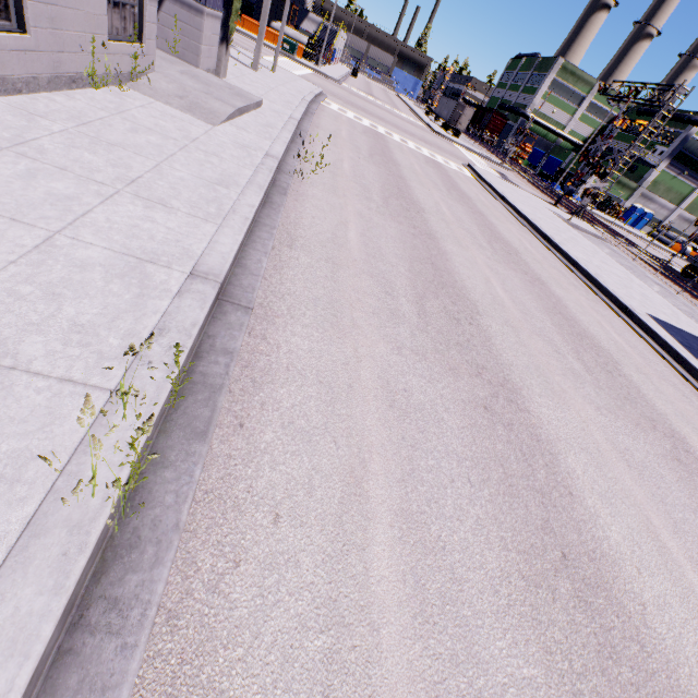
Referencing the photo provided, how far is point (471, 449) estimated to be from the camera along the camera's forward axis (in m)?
3.90

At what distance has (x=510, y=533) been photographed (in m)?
3.28

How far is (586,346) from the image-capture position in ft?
25.6

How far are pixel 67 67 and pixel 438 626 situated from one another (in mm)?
9415

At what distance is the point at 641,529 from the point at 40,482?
18.7ft

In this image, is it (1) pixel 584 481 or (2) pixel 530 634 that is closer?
(2) pixel 530 634

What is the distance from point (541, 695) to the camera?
239 cm

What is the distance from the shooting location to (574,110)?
60.8 m

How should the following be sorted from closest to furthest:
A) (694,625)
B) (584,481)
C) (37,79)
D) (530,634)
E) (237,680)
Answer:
(237,680)
(530,634)
(694,625)
(584,481)
(37,79)

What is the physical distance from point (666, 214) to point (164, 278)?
253 feet

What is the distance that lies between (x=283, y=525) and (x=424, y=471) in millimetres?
1505

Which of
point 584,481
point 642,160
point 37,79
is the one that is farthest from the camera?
point 642,160

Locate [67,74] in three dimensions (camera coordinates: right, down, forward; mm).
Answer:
(-4885, -4752, 6047)

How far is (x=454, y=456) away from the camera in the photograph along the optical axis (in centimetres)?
372

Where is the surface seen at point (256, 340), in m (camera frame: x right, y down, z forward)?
(-1.01, -0.09, 3.83)

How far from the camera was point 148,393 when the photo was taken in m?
2.57

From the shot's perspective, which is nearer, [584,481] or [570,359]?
[584,481]

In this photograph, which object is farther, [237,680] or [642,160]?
[642,160]

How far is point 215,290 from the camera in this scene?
372 centimetres

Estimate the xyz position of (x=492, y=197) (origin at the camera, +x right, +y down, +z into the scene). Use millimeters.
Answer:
(7872, -8291, 19156)

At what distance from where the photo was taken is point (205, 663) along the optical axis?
73.9 inches

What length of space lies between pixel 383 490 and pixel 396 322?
9.19 feet

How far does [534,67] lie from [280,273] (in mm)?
84255
